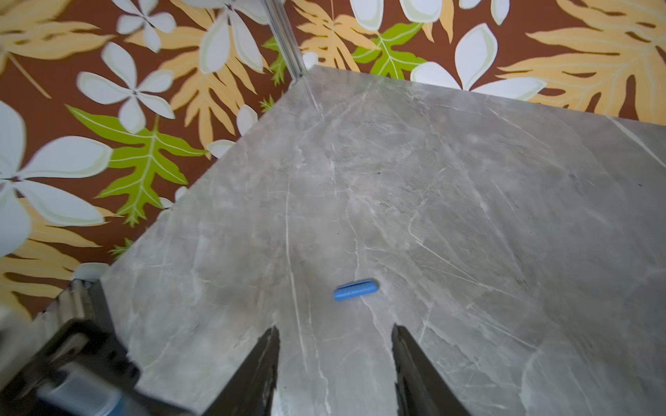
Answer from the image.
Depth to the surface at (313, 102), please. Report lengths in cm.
57.3cm

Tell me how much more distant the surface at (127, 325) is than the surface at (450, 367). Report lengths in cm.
15.9cm

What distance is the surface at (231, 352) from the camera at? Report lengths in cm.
32.6cm

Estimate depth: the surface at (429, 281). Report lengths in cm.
29.3cm

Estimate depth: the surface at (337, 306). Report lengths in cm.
31.2cm

